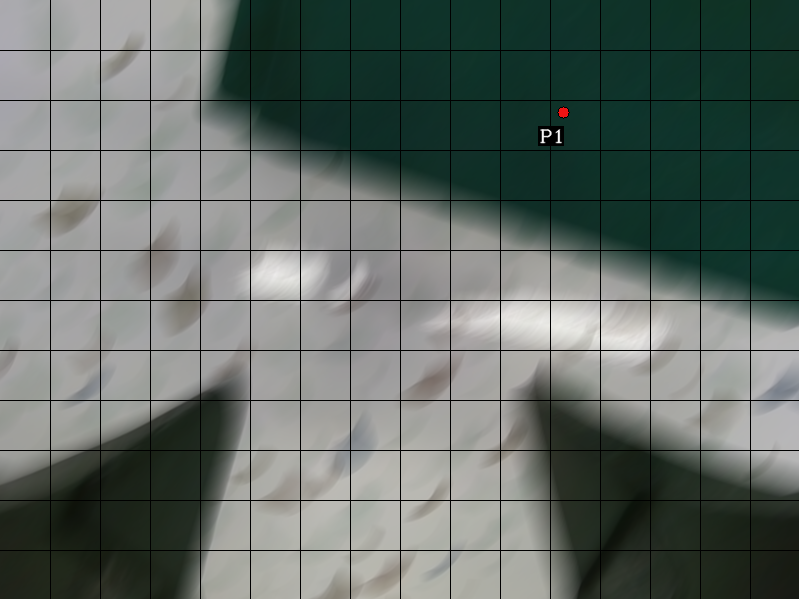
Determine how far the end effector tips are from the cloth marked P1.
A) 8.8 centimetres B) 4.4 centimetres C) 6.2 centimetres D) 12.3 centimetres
D
